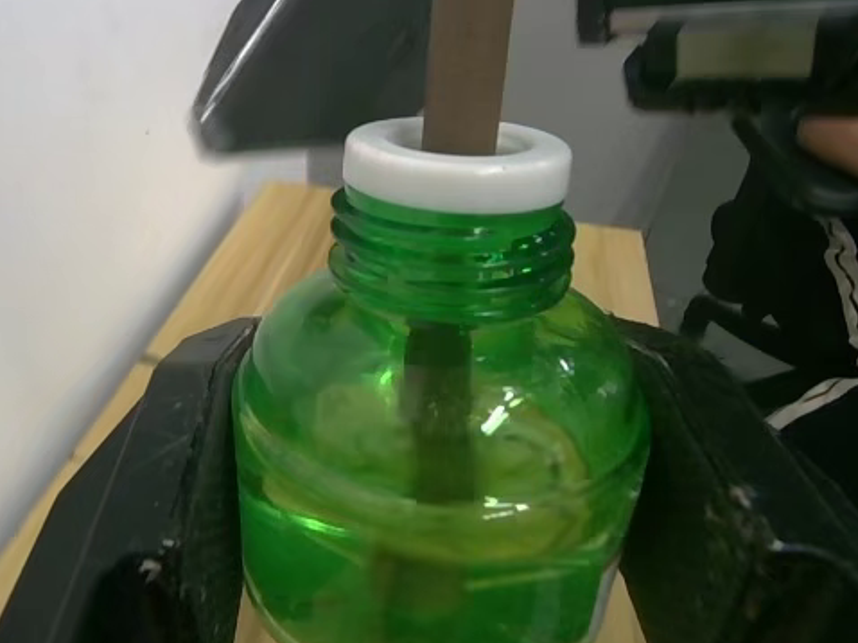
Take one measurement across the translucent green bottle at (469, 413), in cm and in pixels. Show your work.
True size ≈ 4.1 cm
Opposite edges: (236, 413), (645, 413)
Size in pixels = 645 - 236 = 409 px
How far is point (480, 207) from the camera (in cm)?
6.1
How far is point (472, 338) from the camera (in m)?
0.07
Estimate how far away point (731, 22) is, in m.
0.11
